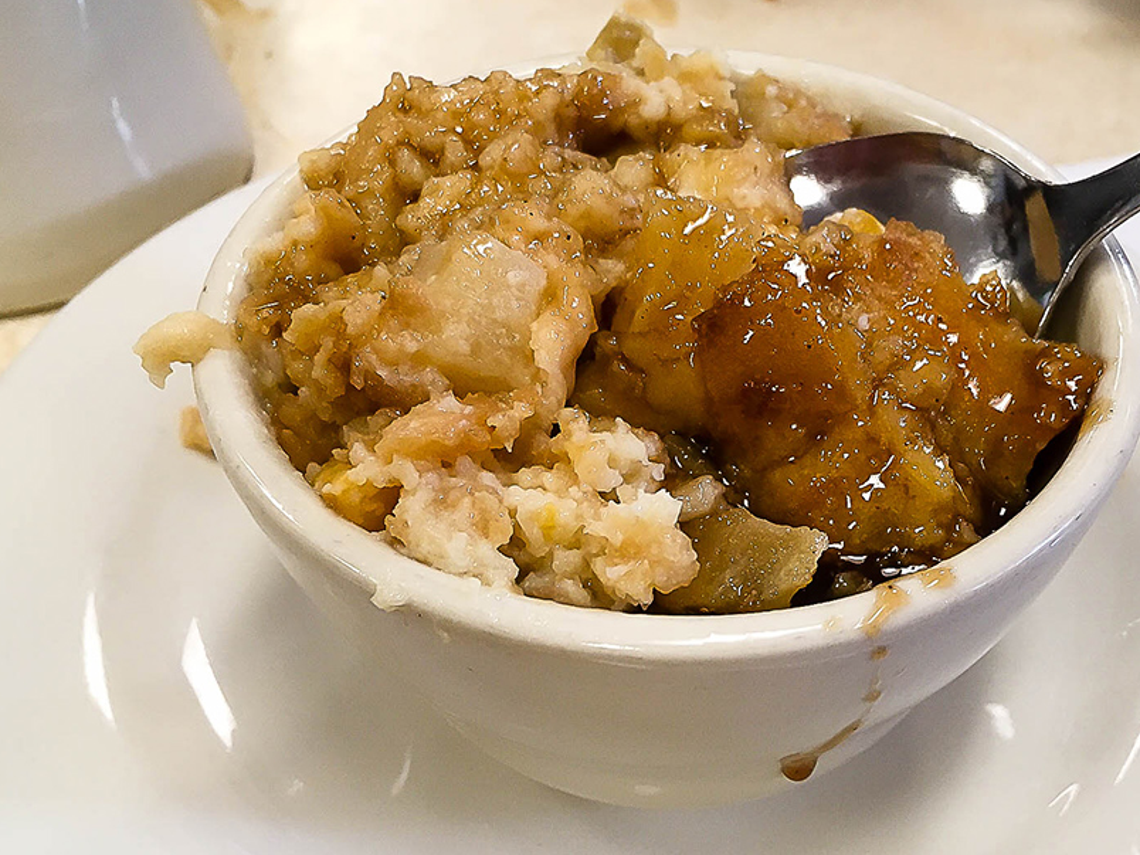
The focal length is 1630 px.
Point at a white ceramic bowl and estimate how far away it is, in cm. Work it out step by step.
Location: (685, 668)
Endpoints: (341, 623), (1095, 511)
Size in the image = √((1095 − 341)² + (623 − 511)²) = 762 px
Actual size ≈ 7.6 cm
Distance = focal length × actual size ÷ size in the image = 1630 × 7.6 ÷ 762 = 16.3 cm
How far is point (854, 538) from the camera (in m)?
0.17
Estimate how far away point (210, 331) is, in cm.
17.8
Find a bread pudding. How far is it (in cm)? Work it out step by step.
Location: (633, 342)
Endpoints: (250, 263), (1057, 434)
Size in the image = √((1057 − 250)² + (434 − 263)²) = 825 px
Actual size ≈ 8.9 cm
Distance = focal length × actual size ÷ size in the image = 1630 × 8.9 ÷ 825 = 17.6 cm
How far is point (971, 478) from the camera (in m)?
0.18
